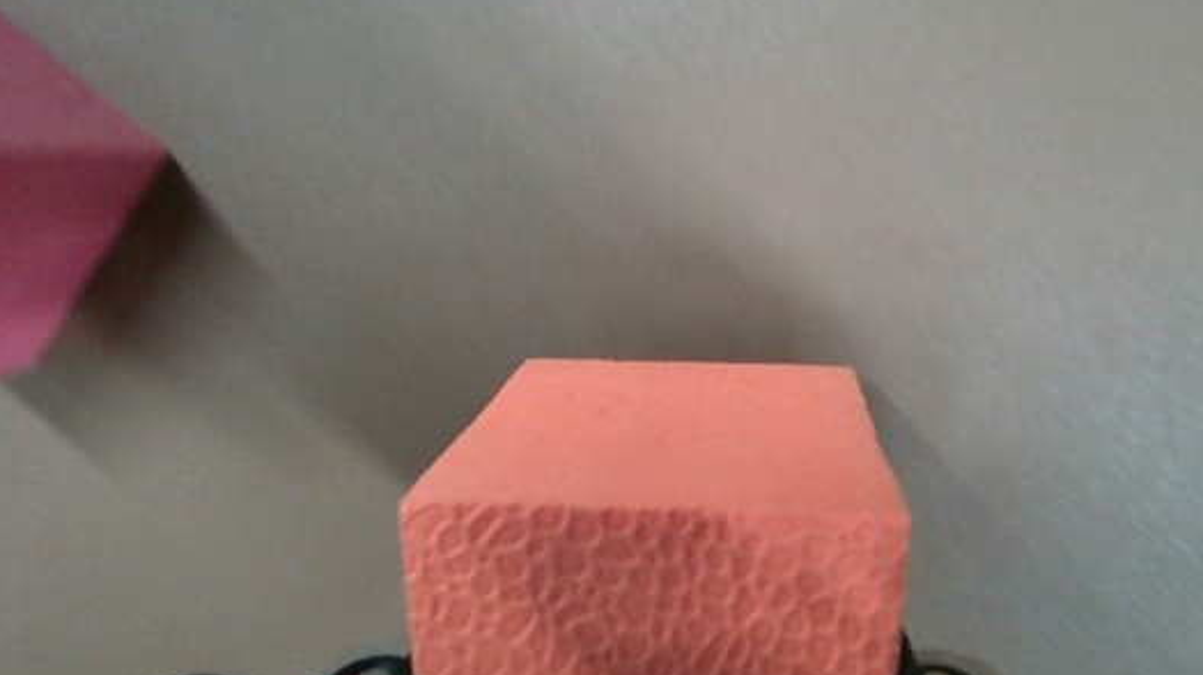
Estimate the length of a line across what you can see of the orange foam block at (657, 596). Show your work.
Real size ≈ 5.9 cm
Endpoints: (409, 596), (903, 596)
Size in pixels = 903 − 409 = 494 px
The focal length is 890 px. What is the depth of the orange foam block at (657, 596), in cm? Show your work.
Depth = focal length × real size / size in pixels = 890 × 5.9 / 494 = 10.6 cm
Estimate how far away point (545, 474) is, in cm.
11.2
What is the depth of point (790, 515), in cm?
10.3
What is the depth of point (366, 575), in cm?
19.4
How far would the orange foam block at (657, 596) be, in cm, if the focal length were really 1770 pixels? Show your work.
Depth = focal length × real size / size in pixels = 1770 × 5.9 / 494 = 21.1 cm
